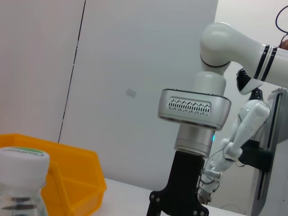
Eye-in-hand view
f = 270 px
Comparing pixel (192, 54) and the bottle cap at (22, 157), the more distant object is pixel (192, 54).
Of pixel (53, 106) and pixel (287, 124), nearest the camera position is pixel (53, 106).
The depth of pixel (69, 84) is 0.85 m.
